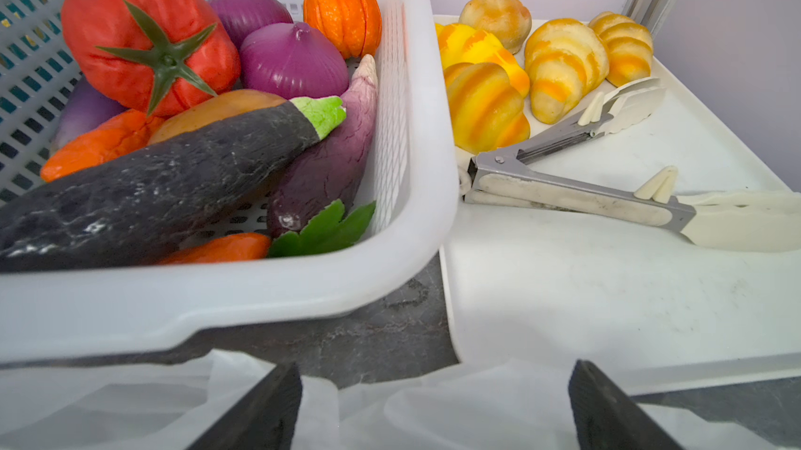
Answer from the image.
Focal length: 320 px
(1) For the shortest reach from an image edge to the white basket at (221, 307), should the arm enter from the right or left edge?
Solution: left
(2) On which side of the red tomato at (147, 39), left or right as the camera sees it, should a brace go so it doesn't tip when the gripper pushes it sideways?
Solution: left
